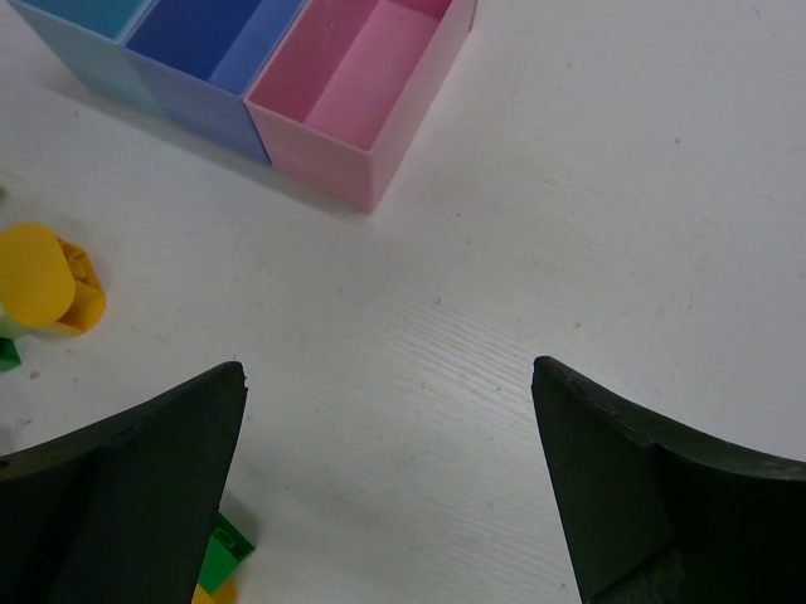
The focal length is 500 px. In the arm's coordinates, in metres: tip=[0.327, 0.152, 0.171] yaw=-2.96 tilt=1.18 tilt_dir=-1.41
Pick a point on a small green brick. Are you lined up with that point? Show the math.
Small green brick: at (228, 546)
Going straight down, the gripper lands at: (388, 415)
Error right in the image ~ -0.079 m
Error up in the image ~ -0.066 m
Image right, in the arm's axes = (cos(yaw), sin(yaw)) = (cos(-2.96), sin(-2.96)) = (-0.984, -0.181)
Image up, in the arm's axes = (-sin(yaw), cos(yaw)) = (0.181, -0.984)
Move = error right * image right + error up * image up = -0.079 * (-0.984, -0.181) + (-0.066) * (0.181, -0.984) = (0.066, 0.079) m
New position = tip + move = (0.327, 0.152) + (0.066, 0.079) = (0.393, 0.231) m
Length of the move = sqrt(0.066**2 + 0.079**2) = 0.103 m
Lined up (within 0.02 m)? 0.103 >= 0.02, so no
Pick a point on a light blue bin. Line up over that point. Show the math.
Light blue bin: at (85, 32)
Going straight down, the gripper lands at: (388, 415)
Error right in the image ~ -0.160 m
Error up in the image ~ 0.191 m
Image right, in the arm's axes = (cos(yaw), sin(yaw)) = (cos(-2.96), sin(-2.96)) = (-0.984, -0.181)
Image up, in the arm's axes = (-sin(yaw), cos(yaw)) = (0.181, -0.984)
Move = error right * image right + error up * image up = -0.160 * (-0.984, -0.181) + 0.191 * (0.181, -0.984) = (0.192, -0.159) m
New position = tip + move = (0.327, 0.152) + (0.192, -0.159) = (0.519, -0.007) m
Length of the move = sqrt(0.192**2 + (-0.159)**2) = 0.249 m
Lined up before moving (within 0.02 m)? 0.249 >= 0.02, so no
